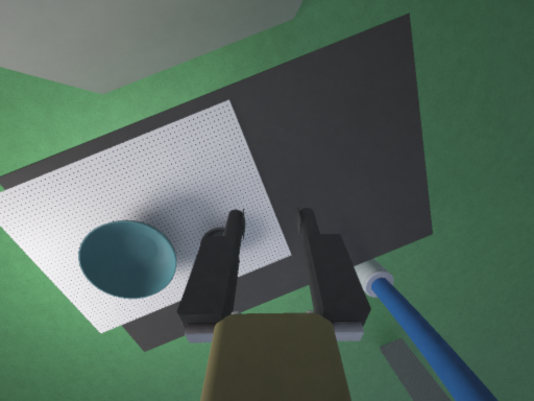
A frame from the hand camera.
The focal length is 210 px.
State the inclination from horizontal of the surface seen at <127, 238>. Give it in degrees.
4
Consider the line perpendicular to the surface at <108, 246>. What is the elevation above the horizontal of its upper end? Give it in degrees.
55
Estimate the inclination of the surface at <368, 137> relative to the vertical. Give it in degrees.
90
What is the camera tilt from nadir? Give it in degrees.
20
